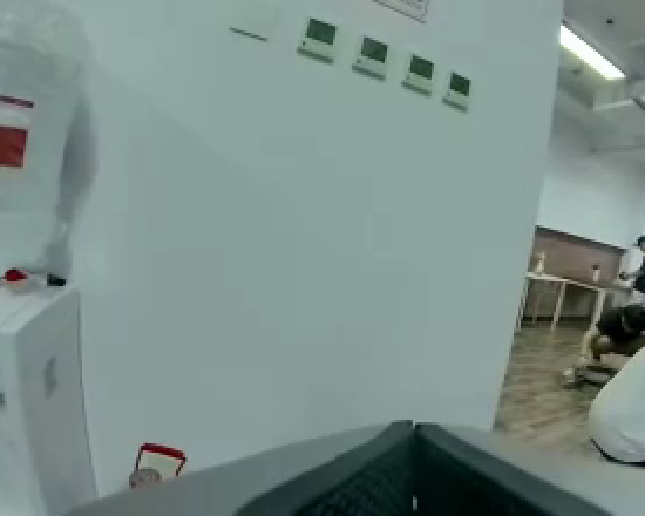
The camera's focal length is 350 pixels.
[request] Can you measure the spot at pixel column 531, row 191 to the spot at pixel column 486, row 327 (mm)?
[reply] approx. 474 millimetres
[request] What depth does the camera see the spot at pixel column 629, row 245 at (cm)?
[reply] approx. 464.7 centimetres
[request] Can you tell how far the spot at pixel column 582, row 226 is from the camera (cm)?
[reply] approx. 444.9 centimetres
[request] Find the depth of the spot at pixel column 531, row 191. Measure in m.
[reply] approx. 1.002 metres
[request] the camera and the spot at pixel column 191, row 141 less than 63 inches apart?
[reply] yes
